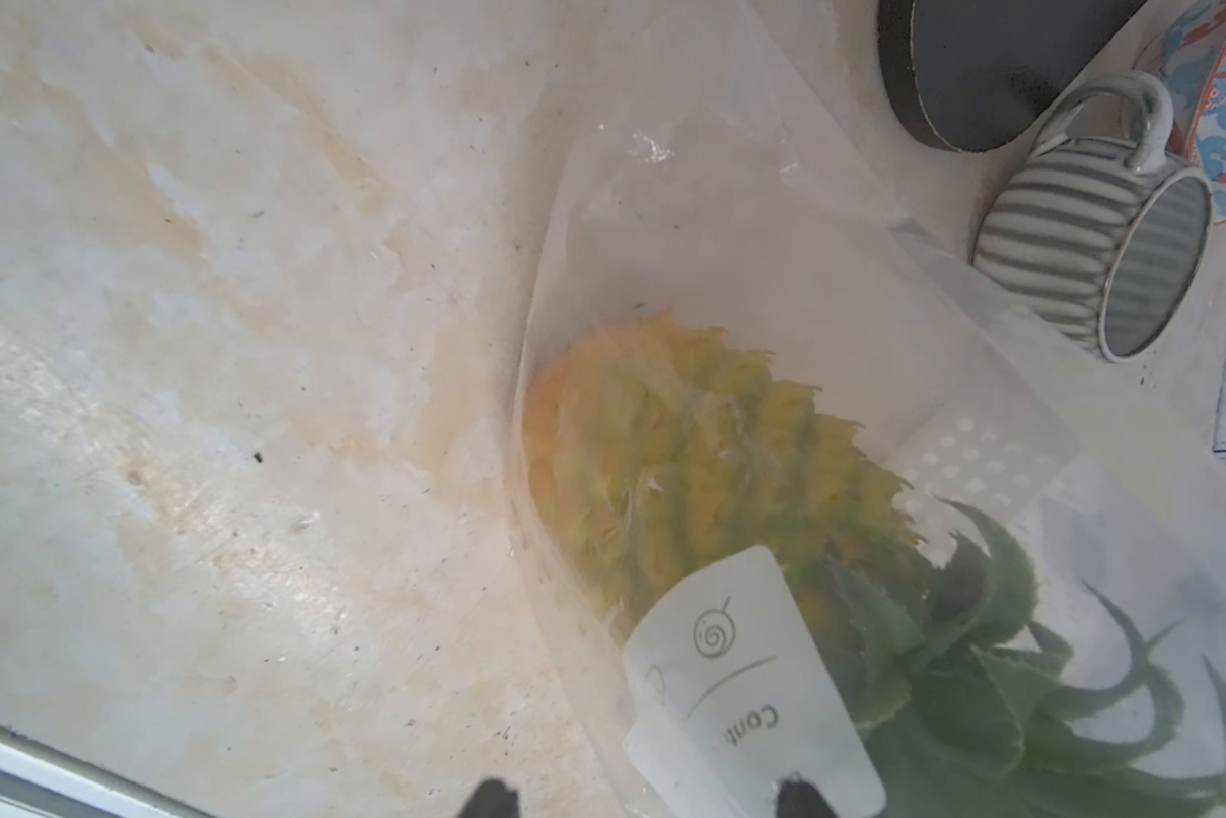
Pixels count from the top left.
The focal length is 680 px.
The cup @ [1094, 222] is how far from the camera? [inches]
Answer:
12.2 in
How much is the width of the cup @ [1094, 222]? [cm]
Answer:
10.0 cm
